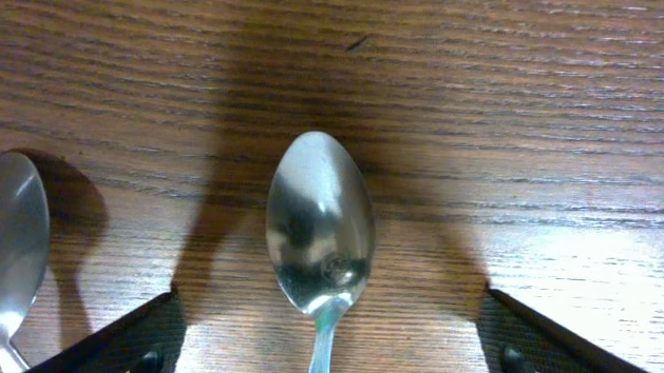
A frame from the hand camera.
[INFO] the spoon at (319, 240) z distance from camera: 77 mm
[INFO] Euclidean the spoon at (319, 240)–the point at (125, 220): 53 mm
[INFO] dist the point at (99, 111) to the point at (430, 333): 105 mm
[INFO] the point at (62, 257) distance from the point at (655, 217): 158 mm
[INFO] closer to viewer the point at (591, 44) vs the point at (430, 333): The point at (591, 44)
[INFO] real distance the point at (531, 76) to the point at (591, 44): 14 mm
